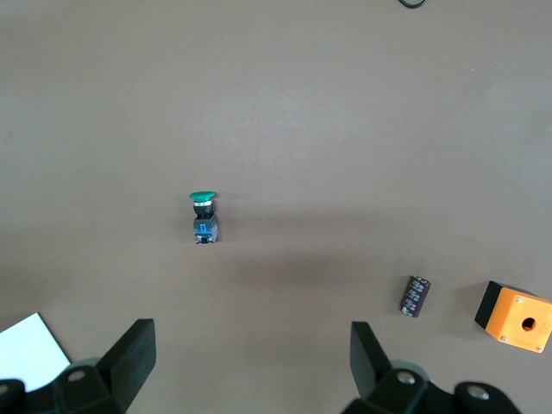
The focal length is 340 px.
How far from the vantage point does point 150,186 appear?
54.0cm

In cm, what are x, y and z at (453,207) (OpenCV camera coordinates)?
(28.3, -0.1, 53.6)

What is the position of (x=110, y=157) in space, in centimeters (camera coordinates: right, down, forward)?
(-26.9, -8.2, 53.4)

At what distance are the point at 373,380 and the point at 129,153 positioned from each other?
0.519 m

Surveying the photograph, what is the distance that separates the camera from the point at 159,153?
532 millimetres

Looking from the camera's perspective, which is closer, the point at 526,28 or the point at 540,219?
the point at 526,28

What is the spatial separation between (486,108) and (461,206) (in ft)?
0.515

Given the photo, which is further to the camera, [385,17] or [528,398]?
[528,398]

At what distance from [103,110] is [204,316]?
374 millimetres

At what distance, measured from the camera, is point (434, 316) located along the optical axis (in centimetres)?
56.3

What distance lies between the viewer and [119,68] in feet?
1.687

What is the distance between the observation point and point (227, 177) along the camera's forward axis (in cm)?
53.6

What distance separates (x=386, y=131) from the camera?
1.710 feet

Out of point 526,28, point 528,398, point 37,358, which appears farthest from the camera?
point 528,398

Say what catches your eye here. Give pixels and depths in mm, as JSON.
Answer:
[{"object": "button", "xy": [204, 218], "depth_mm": 513}]

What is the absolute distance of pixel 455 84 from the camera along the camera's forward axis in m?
0.510

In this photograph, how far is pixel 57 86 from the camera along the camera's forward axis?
0.519 metres

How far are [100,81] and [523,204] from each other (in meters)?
0.701
